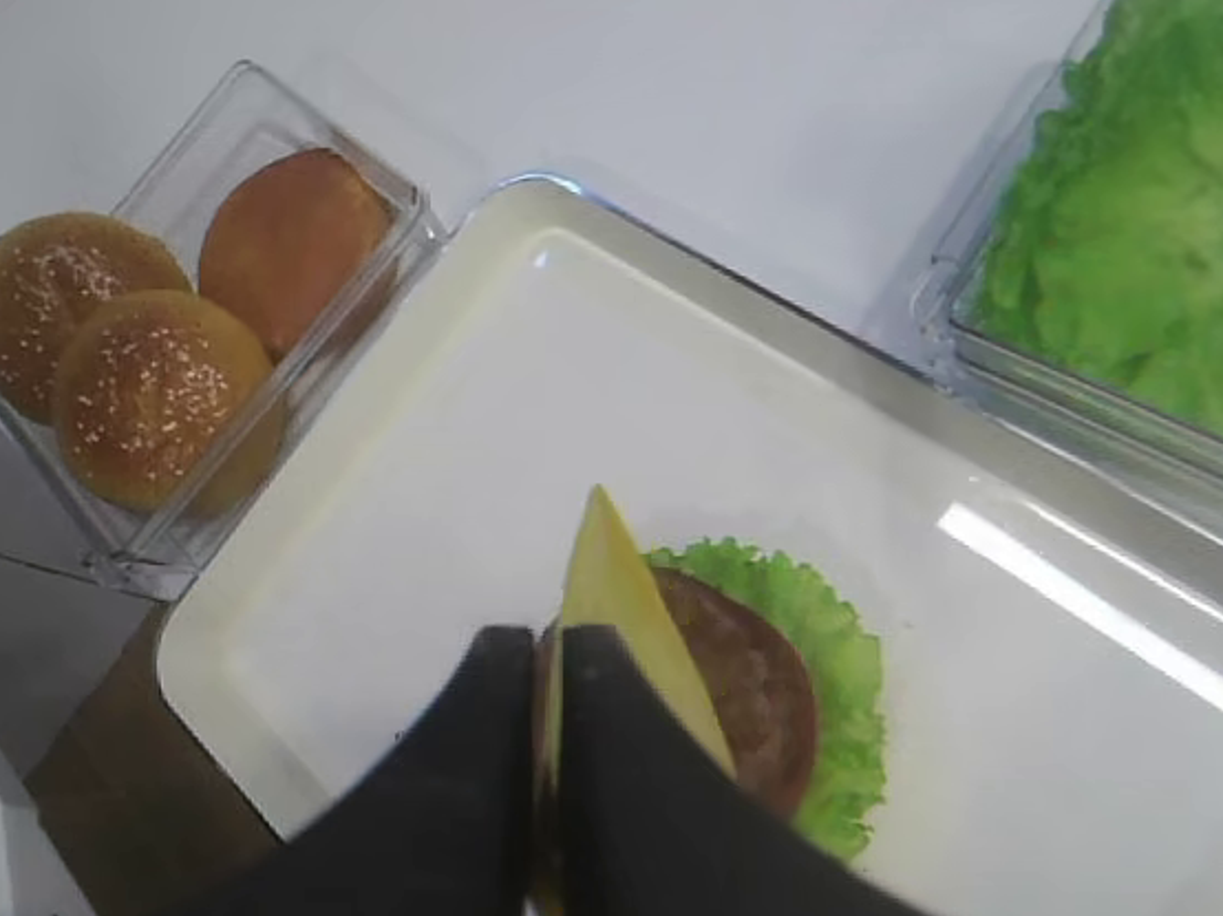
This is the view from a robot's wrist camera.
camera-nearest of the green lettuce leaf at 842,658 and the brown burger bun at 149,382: The green lettuce leaf
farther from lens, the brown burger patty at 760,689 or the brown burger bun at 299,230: The brown burger bun
